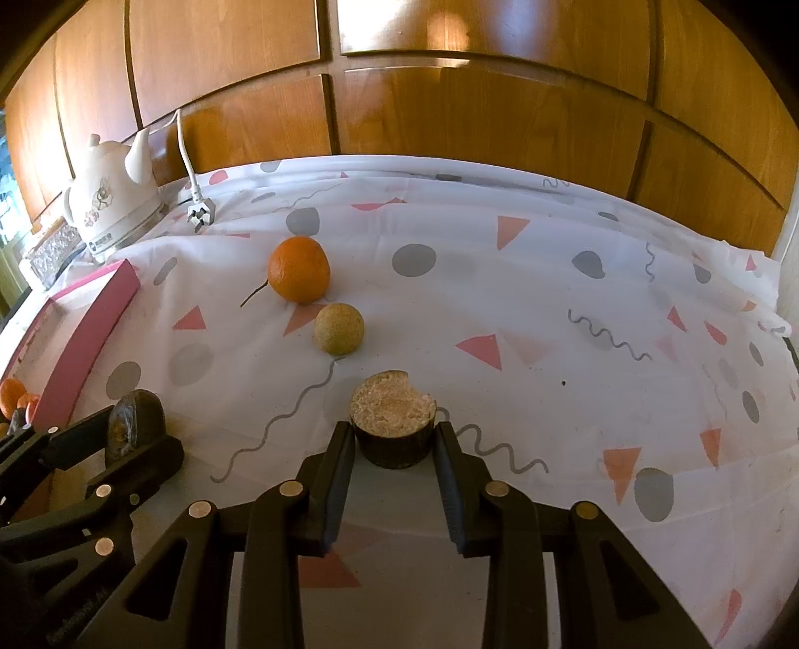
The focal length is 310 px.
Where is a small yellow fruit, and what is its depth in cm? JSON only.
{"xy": [339, 323], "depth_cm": 14.7}
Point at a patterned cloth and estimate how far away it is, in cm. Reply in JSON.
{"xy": [603, 350], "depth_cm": 15.3}
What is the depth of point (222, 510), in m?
0.07
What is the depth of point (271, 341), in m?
0.16
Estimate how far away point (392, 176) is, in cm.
31.4
